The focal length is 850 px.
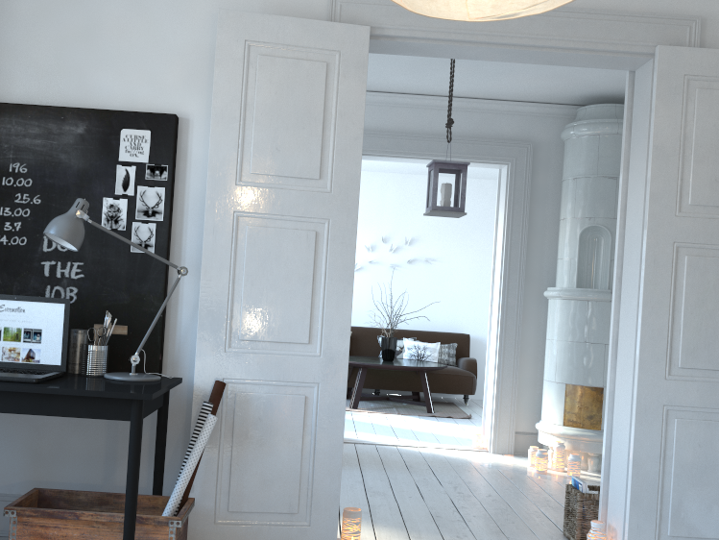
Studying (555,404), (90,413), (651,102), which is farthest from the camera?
(555,404)

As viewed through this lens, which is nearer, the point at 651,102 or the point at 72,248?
the point at 72,248

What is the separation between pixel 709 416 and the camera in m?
3.78

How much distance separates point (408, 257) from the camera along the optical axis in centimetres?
1087

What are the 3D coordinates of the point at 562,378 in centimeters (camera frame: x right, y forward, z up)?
(151, 640, -81)

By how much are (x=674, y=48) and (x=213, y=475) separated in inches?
108

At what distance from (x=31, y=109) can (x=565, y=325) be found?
13.7ft

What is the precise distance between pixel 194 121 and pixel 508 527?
2621mm

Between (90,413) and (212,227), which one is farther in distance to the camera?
(212,227)

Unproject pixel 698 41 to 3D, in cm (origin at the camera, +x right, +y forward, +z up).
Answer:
(151, 388, 101)

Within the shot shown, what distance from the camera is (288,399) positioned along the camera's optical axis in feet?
12.0

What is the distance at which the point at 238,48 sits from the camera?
3.67 metres

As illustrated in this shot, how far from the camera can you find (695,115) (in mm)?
3822

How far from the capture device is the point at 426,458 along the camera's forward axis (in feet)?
20.8

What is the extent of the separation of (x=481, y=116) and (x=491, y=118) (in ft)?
0.28

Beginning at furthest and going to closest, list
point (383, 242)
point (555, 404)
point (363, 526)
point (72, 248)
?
1. point (383, 242)
2. point (555, 404)
3. point (363, 526)
4. point (72, 248)

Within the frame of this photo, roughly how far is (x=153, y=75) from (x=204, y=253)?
0.86 meters

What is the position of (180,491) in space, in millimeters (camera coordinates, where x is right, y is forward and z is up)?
(-706, 3317, -875)

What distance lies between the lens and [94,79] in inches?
150

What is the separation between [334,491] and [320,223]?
1.18 meters

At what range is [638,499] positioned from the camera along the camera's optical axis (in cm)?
375

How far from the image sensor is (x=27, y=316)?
3368mm

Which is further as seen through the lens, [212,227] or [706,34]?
[706,34]
